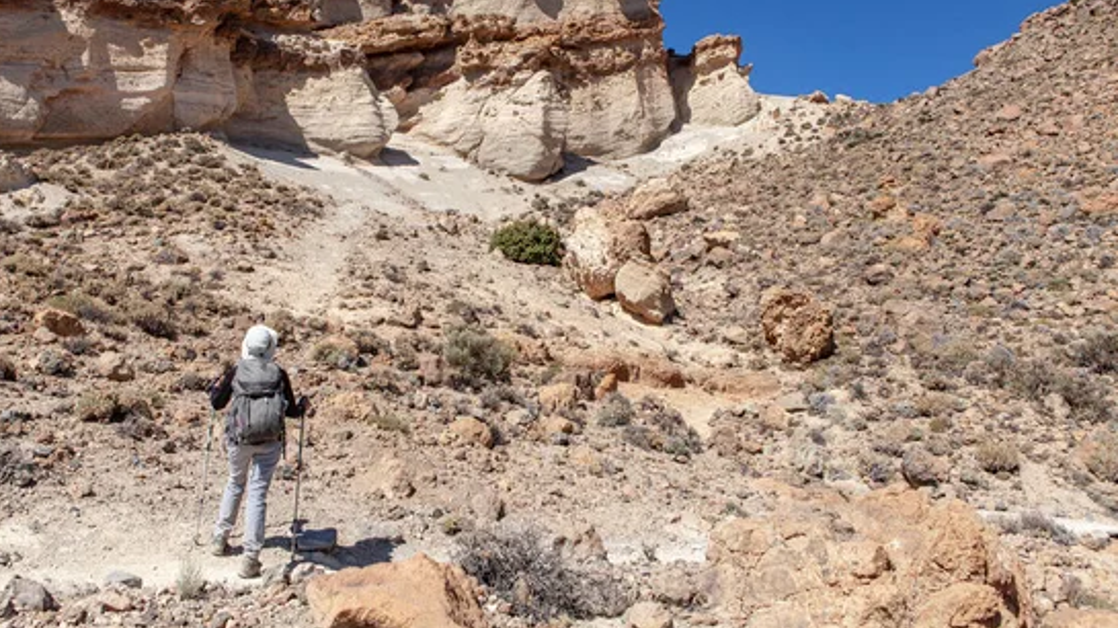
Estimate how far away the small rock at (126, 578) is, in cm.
475.0
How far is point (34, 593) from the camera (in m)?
4.328
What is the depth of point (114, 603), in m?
4.410
